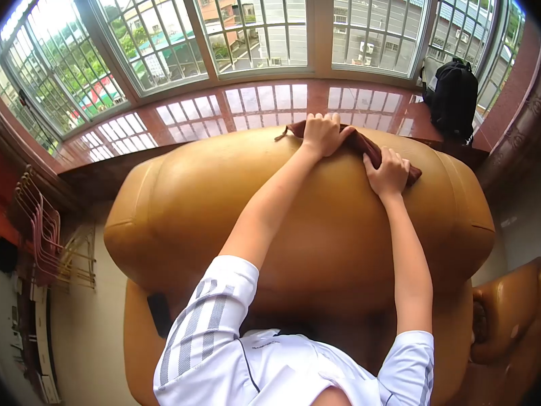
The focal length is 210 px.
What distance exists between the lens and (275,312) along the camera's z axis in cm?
54.6

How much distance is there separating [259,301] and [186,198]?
33.7 centimetres

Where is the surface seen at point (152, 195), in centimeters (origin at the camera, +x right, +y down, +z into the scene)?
(-29.9, -2.0, 46.8)

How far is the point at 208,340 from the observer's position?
0.484 ft

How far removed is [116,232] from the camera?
0.500m

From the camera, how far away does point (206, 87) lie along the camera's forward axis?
124.3cm

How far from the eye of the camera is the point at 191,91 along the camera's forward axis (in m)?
1.281

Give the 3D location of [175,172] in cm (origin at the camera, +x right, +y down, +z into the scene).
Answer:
(-23.0, -7.4, 46.6)

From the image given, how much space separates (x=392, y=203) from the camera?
324 millimetres

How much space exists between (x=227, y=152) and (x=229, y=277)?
30.9 cm

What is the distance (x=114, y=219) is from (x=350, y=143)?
681 mm

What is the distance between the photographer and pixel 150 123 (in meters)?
1.557

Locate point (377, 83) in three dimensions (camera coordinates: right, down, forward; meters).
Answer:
(0.731, -0.817, 1.113)

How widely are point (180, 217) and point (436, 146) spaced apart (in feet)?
4.253

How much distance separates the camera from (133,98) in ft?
4.157

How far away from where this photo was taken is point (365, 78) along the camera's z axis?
1.095 m

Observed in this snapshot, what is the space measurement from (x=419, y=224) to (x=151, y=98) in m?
1.788
